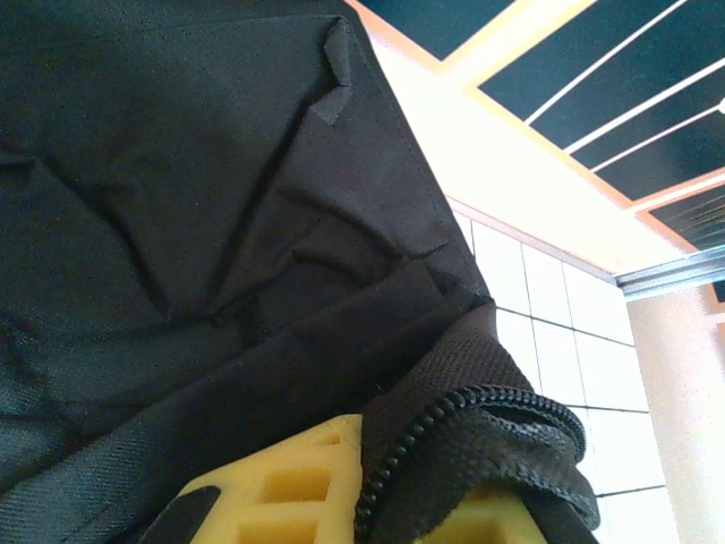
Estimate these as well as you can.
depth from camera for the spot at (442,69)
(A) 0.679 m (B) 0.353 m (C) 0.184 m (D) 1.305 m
B
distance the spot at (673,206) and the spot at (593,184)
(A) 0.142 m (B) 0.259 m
A
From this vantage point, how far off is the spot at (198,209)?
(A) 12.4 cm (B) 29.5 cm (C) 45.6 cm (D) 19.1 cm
D
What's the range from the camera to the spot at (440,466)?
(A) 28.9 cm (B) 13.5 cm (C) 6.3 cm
C
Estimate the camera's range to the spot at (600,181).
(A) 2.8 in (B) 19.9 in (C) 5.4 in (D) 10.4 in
B
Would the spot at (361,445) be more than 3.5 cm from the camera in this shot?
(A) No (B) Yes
B
